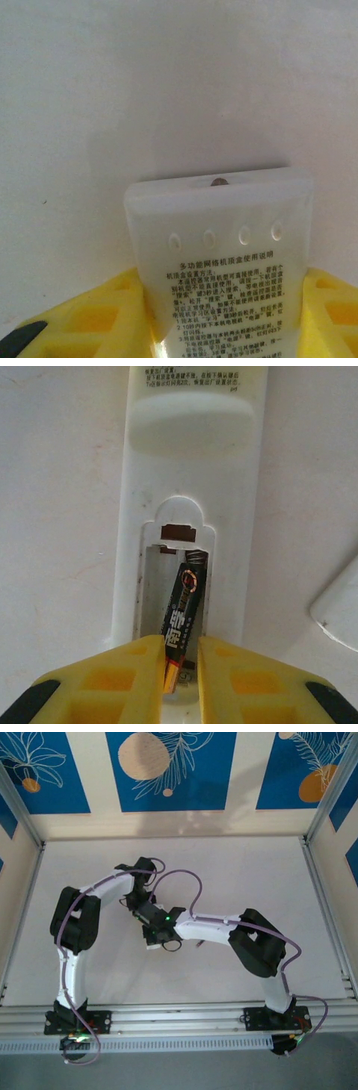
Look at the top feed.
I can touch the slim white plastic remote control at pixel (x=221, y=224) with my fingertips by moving 0.001 metres to the left, 0.031 metres up and 0.010 metres back.
